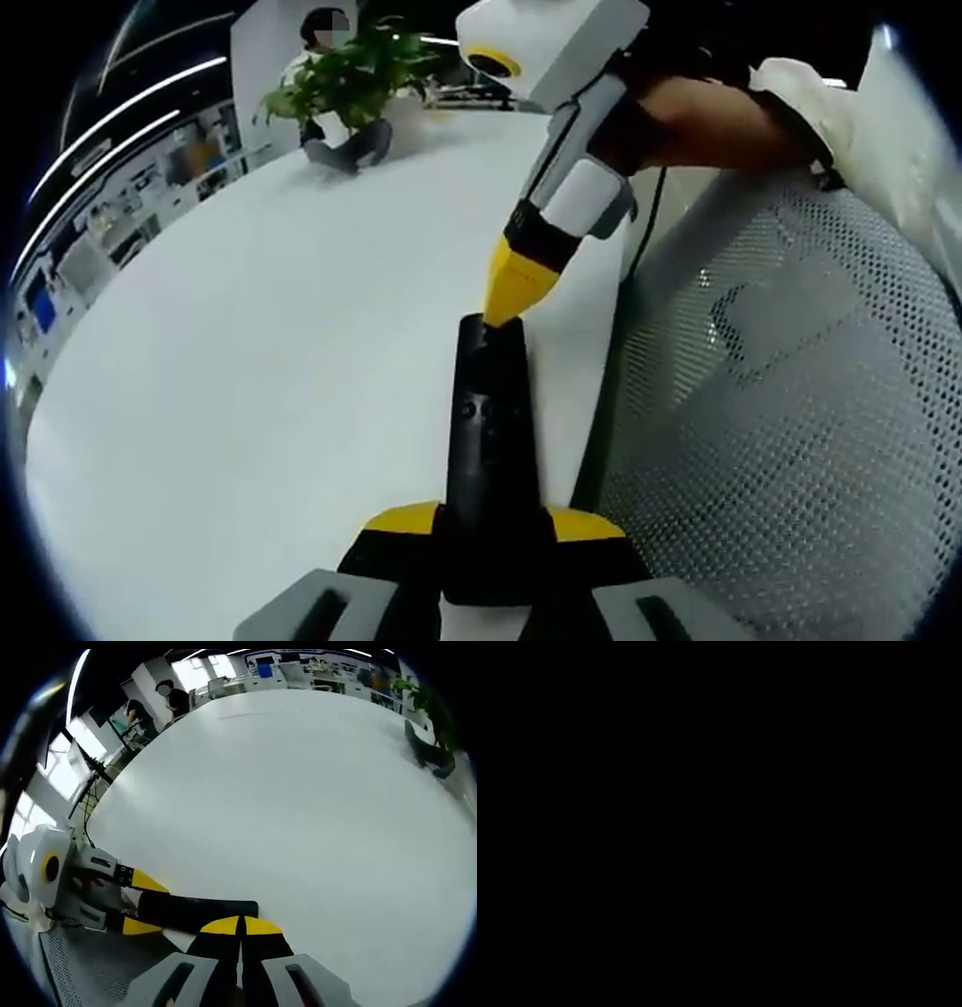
which of the spot at pixel (128, 891) and the remote located at (195, 912) does the camera see from farther away

the spot at pixel (128, 891)

which of the spot at pixel (211, 867) and the spot at pixel (314, 927) does the camera see from farther away

the spot at pixel (211, 867)

which of the spot at pixel (213, 810) and the spot at pixel (145, 921) does the camera see from farther away

the spot at pixel (213, 810)

The spot at pixel (330, 778) is how far from the camera?

18.2 cm

From this vantage point, how far off is the spot at pixel (181, 874)?

18.0 cm

